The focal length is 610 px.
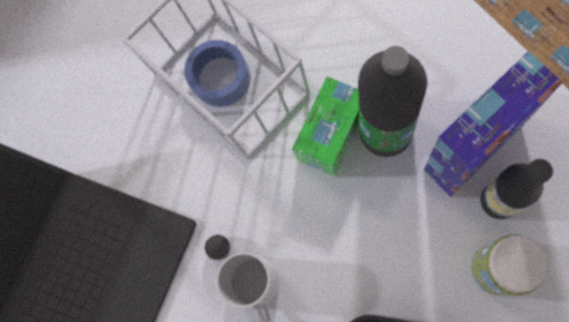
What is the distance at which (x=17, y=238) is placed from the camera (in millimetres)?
972

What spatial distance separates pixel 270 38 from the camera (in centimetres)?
88.6

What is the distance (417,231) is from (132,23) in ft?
1.987

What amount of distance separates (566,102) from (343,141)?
378 millimetres

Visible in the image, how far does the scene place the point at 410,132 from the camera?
2.841 ft

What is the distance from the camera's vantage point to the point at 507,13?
1904 mm

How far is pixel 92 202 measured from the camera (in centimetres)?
100.6

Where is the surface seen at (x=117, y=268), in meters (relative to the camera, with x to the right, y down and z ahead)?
(-0.260, 0.168, 0.976)

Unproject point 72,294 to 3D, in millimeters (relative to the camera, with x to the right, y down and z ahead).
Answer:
(-327, 208, 975)

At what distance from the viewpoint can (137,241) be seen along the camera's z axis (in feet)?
3.220

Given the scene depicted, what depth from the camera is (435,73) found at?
0.992 meters

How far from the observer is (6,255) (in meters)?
0.963

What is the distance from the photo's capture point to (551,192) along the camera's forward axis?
925 millimetres

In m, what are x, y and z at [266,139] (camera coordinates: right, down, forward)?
(-0.029, -0.036, 0.995)
